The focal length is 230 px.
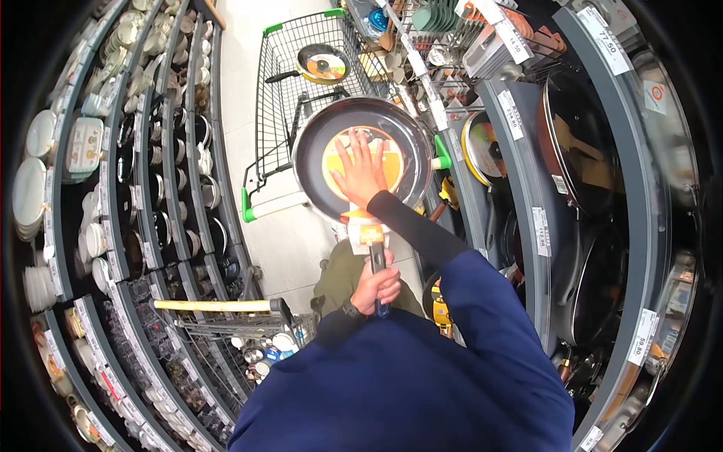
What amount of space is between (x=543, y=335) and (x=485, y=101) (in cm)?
55.9

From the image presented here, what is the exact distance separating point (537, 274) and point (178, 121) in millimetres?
1807

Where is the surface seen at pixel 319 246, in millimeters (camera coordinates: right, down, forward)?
(-308, 75, 1484)

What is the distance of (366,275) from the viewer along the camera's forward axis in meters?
0.437

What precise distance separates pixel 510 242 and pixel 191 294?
1.292 metres

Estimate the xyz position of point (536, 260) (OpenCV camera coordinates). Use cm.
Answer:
(35.7, 5.3, 39.4)

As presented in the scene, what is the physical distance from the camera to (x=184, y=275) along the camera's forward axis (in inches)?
31.93

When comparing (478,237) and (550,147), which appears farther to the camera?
(478,237)

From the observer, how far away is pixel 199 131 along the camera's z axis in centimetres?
113.2

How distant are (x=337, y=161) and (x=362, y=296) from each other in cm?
28.2

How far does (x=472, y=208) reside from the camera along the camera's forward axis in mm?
648

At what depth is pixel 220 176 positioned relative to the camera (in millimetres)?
1306

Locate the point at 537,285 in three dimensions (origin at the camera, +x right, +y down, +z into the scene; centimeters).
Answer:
(37.3, 10.9, 39.9)

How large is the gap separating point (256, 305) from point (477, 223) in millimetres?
655

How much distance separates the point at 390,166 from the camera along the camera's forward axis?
504 millimetres

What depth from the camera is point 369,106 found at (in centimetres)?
46.2

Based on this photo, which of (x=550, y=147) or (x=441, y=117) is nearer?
(x=550, y=147)

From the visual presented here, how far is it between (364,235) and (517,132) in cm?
37.1

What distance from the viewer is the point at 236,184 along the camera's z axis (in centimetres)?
142.2

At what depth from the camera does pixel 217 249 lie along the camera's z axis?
46.77 inches
